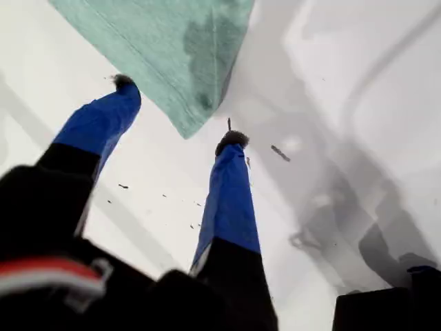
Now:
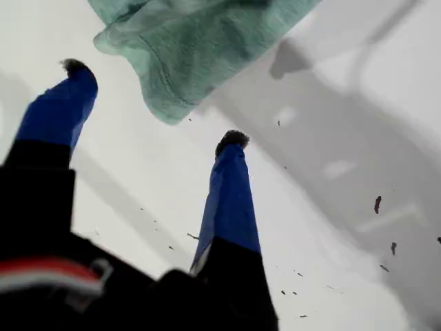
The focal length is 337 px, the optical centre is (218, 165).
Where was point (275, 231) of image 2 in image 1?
[177, 163]
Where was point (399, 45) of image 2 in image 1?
out of view
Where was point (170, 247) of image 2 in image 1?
[106, 200]
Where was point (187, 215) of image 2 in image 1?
[113, 161]
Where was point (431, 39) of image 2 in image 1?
out of view
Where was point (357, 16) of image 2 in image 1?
out of view
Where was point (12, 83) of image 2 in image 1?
out of view
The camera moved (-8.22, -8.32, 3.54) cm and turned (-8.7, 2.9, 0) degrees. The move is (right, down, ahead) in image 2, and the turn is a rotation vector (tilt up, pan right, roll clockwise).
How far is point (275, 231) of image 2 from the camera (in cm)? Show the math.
Same point in image 1: (177, 163)
Lens distortion: small
Without the rotation = (177, 163) rotated by (8.7, -2.9, 0) degrees = (159, 111)
Parallax in y = 111 − 231 = -120 px
Pixels from centre = 111 − 165 = -54 px
Depth = (focal length × move down − pixels from centre × move ahead) / parallax = (337 × (-8.32) − (-54) × 3.54) / (-120) = (-2803.84 − (-191.16)) / (-120) = -2612.68 / (-120) = 21.8 cm
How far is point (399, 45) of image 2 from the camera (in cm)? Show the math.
Same point in image 1: out of view, so can't triangulate
Estimated depth ≈ 13.1 cm
